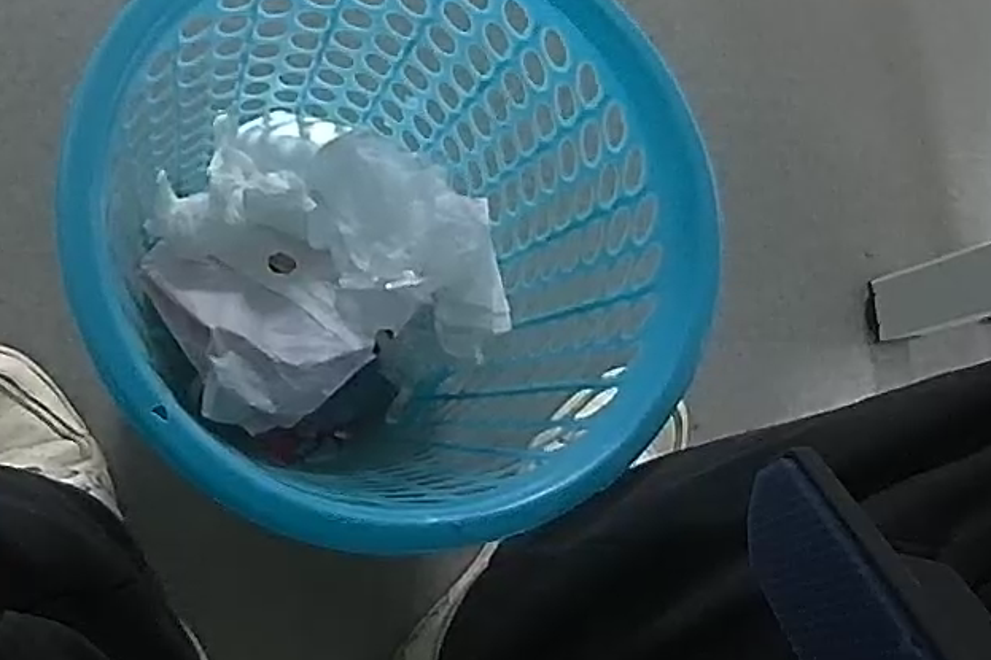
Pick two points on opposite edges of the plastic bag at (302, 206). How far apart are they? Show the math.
Real span: about 14.4 cm
Edges: (268, 115), (361, 366)
Span in pixels = sqrt((361 - 268)^2 + (366 - 115)^2) = 268 px
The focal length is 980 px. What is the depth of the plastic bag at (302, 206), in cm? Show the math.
Depth = focal length * real span / span in pixels = 980 * 14.4 / 268 = 52.7 cm
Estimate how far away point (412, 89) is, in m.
0.534
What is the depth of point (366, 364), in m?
0.543
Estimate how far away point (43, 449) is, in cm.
49.9
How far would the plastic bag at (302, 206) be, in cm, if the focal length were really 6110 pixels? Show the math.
Depth = focal length * real span / span in pixels = 6110 * 14.4 / 268 = 328.3 cm
